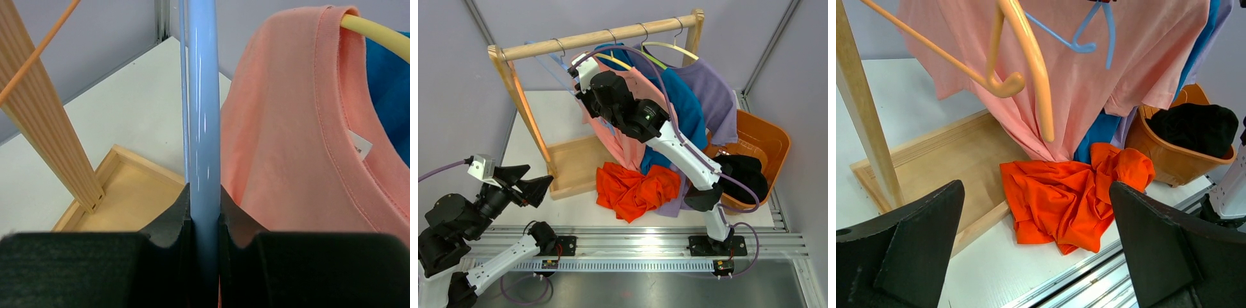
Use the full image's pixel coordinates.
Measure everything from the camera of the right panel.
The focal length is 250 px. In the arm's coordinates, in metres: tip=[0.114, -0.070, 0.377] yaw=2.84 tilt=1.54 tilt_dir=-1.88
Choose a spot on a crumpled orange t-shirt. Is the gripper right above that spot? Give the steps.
Crumpled orange t-shirt: at (1073, 199)
Going straight down, the gripper lands at: (977, 295)
Offset right in the image ~ 0.151 m
Offset up in the image ~ 0.162 m
Image right, in the arm's axes = (cos(yaw), sin(yaw)) = (cos(2.84), sin(2.84)) = (-0.955, 0.297)
Image up, in the arm's axes = (-sin(yaw), cos(yaw)) = (-0.297, -0.955)
Move = offset right * image right + offset up * image up = 0.151 * (-0.955, 0.297) + 0.162 * (-0.297, -0.955) = (-0.192, -0.110) m
Target = tip + move = (0.114, -0.070) + (-0.192, -0.110) = (-0.078, -0.180) m
Distance to move = sqrt((-0.192)**2 + (-0.110)**2) = 0.221 m
Lined up (within 0.02 m)? 0.221 >= 0.02, so no
